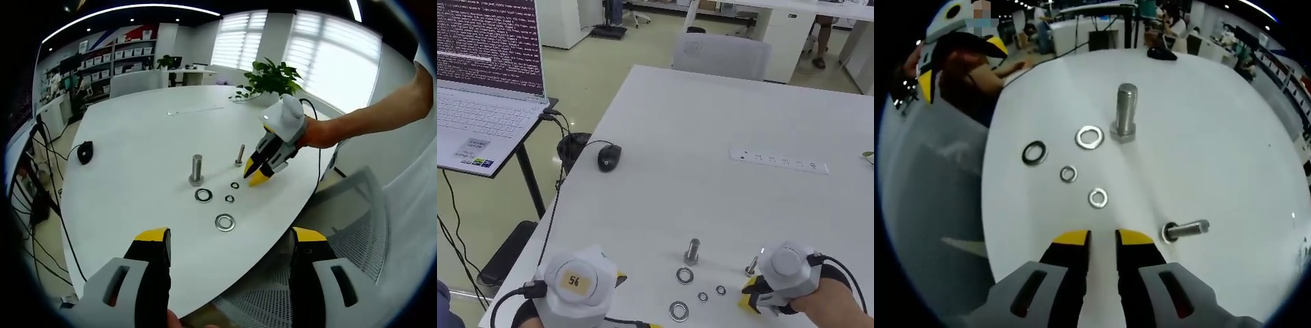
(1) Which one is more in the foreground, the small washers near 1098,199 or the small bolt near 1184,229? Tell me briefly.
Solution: The small bolt is the nearer one.
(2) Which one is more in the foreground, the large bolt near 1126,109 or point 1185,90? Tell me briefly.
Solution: The large bolt near 1126,109 is the nearer one.
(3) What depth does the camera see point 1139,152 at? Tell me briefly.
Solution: Approximately 16.3cm.
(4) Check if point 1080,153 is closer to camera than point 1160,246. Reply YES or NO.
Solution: NO
